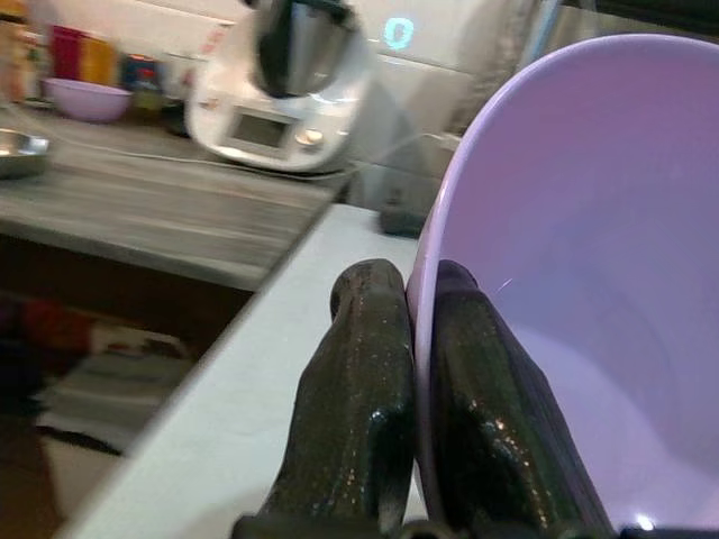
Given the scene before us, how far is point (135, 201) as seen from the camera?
1.646 feet

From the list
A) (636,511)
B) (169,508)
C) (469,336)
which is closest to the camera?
(469,336)

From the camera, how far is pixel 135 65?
0.964 meters

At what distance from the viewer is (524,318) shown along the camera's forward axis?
0.131m

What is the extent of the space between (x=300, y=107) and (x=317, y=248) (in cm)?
38.2

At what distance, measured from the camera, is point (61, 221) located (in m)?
0.415

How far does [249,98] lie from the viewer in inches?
31.23

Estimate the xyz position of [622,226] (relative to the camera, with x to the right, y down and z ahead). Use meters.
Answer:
(0.076, -0.011, 0.132)

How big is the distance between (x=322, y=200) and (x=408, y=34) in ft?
1.591

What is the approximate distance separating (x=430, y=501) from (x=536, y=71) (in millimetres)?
75

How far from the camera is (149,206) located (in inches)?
19.70

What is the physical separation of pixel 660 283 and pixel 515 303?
0.046 metres

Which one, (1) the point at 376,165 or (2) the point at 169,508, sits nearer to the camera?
(2) the point at 169,508

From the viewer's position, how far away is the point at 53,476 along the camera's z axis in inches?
34.54

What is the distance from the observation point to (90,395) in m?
0.856

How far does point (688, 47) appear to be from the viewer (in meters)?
0.099

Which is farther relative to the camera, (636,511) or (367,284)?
(636,511)

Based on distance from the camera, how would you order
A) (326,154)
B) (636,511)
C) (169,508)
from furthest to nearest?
(326,154), (169,508), (636,511)

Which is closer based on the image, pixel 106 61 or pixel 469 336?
pixel 469 336

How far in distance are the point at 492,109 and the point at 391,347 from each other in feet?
0.149

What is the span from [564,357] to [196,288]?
336 mm

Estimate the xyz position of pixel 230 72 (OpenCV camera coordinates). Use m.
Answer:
(-0.229, -0.342, 0.815)

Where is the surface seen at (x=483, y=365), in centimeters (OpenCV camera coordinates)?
(1.7, 1.4, 6.2)
